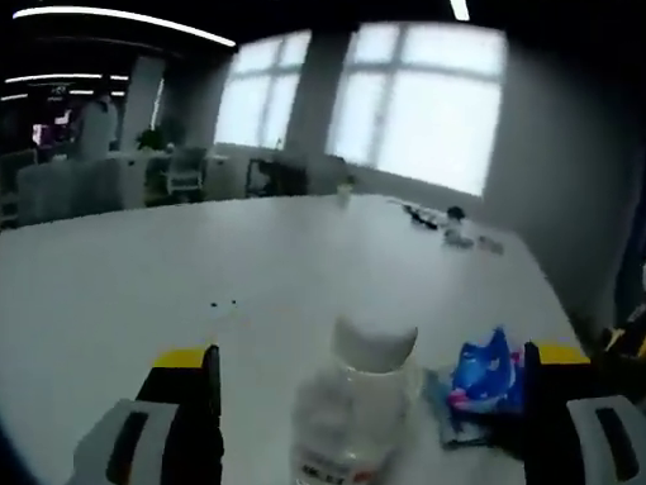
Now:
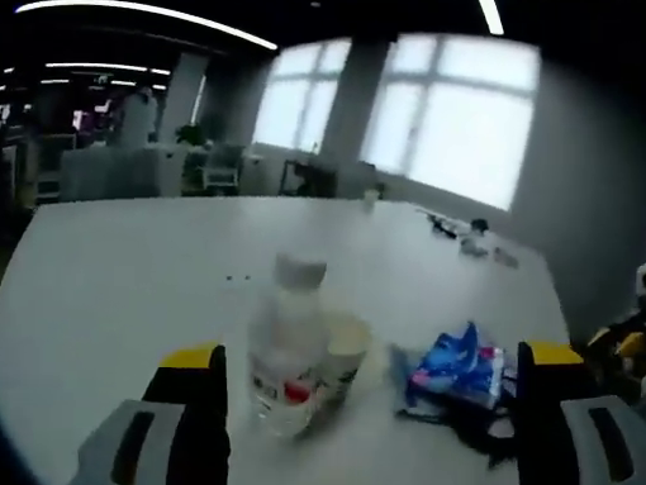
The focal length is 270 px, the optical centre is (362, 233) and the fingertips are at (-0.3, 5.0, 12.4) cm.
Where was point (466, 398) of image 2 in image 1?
[507, 411]
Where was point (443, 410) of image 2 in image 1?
[488, 430]
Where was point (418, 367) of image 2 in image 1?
[453, 387]
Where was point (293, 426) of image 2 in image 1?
out of view
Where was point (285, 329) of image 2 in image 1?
[356, 419]
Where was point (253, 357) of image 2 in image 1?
[307, 450]
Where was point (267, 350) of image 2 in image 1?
[334, 446]
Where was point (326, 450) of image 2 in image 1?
out of view
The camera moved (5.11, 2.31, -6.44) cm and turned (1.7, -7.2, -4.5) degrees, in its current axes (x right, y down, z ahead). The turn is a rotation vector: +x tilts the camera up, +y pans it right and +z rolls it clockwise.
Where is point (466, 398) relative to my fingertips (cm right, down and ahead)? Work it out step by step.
Match in image 1: (507, 411)
Lens distortion: too large to triangulate
Depth: about 23.5 cm
Right of the camera: about 11.2 cm
Down from the camera: about 17.7 cm
From the fingertips = (right, down, depth) - fingertips = (11.2, 17.7, 23.5) - (-0.3, 5.0, 12.4) = (11.5, 12.7, 11.1) cm
If I closed now, would that point be between the fingertips? no
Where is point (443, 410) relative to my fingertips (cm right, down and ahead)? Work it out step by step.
Match in image 1: (488, 430)
Lens distortion: too large to triangulate
Depth: about 24.8 cm
Right of the camera: about 9.2 cm
Down from the camera: about 20.1 cm
From the fingertips = (right, down, depth) - fingertips = (9.2, 20.1, 24.8) - (-0.3, 5.0, 12.4) = (9.5, 15.1, 12.4) cm
If I closed now, would that point be between the fingertips? no
